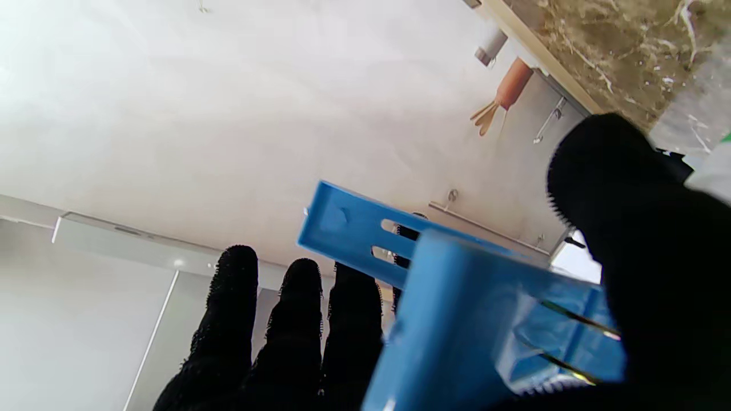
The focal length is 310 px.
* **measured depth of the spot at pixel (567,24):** 0.48 meters
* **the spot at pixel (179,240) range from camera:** 0.57 meters
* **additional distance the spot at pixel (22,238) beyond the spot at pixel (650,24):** 0.09 meters
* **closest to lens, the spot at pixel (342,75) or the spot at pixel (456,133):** The spot at pixel (342,75)
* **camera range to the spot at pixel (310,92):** 0.56 meters
